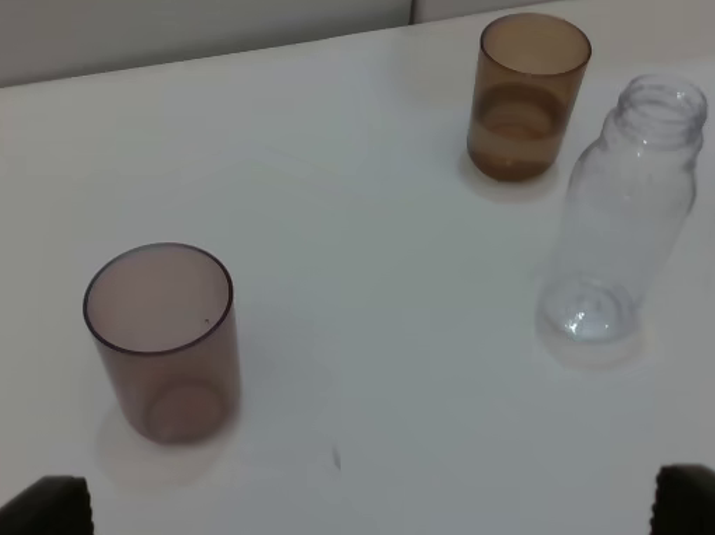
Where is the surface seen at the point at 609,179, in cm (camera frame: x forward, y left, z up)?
(40.6, -11.9, 4.1)

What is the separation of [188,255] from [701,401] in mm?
281

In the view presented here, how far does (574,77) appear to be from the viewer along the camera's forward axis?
511mm

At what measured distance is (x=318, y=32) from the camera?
27.09 inches

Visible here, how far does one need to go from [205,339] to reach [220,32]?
14.38 inches

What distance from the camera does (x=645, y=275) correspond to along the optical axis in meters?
0.445

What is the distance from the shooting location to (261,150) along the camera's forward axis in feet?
1.930

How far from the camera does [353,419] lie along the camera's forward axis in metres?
0.443

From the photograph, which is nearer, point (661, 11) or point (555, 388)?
point (555, 388)

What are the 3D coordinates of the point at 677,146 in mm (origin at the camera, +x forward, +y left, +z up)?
(390, -145, 55)

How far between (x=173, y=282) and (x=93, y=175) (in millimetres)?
194

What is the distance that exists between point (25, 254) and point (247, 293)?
0.451 feet

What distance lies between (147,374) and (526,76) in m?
0.282

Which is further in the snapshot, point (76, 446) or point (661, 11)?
point (661, 11)

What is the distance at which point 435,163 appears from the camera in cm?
58.5

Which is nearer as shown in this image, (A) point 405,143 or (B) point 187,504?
(B) point 187,504

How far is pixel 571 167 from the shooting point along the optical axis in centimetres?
58.7

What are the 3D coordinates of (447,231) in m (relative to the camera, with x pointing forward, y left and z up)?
(0.540, -0.057, 0.023)

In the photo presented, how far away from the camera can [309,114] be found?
2.024 feet

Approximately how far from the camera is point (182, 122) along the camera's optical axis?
606mm

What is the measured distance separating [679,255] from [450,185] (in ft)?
0.491
